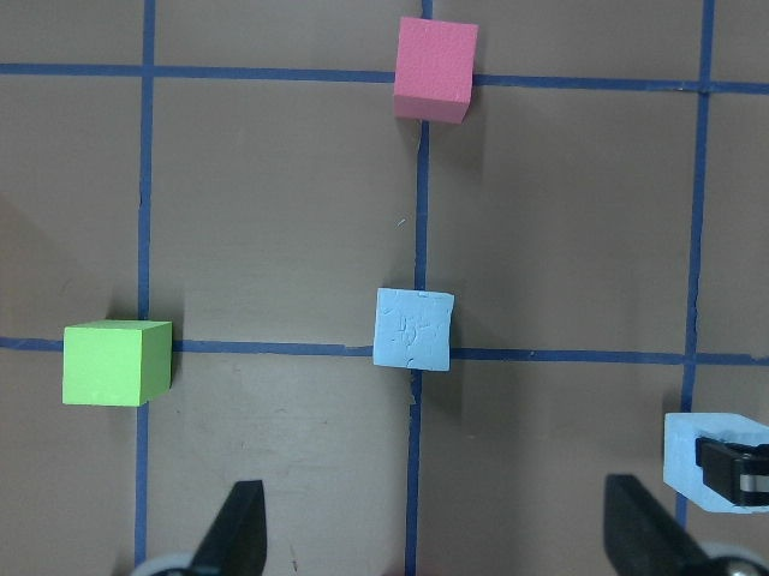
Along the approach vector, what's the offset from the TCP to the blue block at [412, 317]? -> Approximately 27.0 cm.
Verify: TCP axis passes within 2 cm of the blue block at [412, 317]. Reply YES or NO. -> YES
